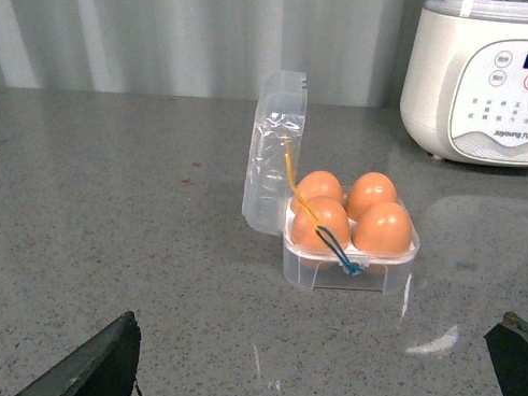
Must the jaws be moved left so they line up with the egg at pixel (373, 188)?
no

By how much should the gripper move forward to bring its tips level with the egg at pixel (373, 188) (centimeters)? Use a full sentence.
To be level with the egg at pixel (373, 188), the gripper must still advance 23.7 cm.

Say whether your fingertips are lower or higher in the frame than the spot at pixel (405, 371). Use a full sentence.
The fingertips are higher in the frame.

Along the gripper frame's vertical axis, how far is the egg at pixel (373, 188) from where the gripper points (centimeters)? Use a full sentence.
For the arm to point straight at the egg at pixel (373, 188), its up/down shift in the gripper frame is 6.7 cm down.

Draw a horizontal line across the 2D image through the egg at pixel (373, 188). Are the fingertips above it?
No.

